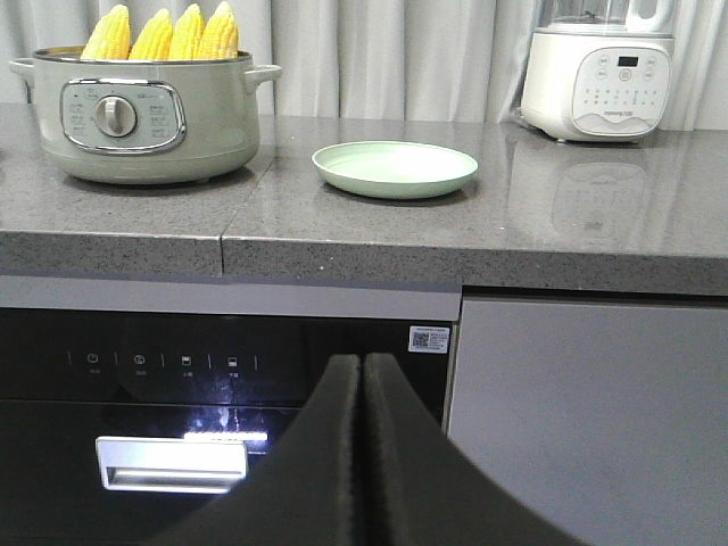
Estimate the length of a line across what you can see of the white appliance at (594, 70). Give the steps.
True size ≈ 21.8 cm
Endpoints: (527, 70), (669, 70)
Apparent size = 669 − 527 = 142 px
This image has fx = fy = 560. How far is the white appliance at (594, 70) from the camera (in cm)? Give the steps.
Distance from the camera = focal length × true size / apparent size = 560 × 21.8 / 142 = 86.0 cm
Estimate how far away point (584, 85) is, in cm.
86.7
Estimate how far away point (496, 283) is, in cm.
53.0
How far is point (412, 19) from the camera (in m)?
1.04
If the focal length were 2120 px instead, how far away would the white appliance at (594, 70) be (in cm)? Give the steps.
Distance from the camera = focal length × true size / apparent size = 2120 × 21.8 / 142 = 325.5 cm
